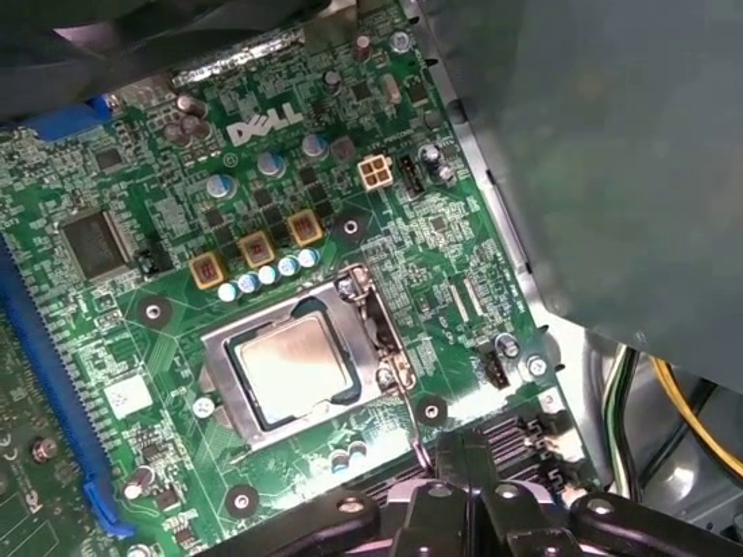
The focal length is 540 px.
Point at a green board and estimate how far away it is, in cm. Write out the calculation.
Position in the image: (429, 247)
Endpoints: (63, 358), (480, 195)
Size in pixels = sqrt((480 - 63)^2 + (358 - 195)^2) = 448 px
True size: about 15.9 cm
Distance from the camera = focal length * true size / size in pixels = 540 * 15.9 / 448 = 19.2 cm
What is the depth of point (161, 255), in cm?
18.6
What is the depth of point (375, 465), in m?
0.198
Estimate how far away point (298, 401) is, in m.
0.189
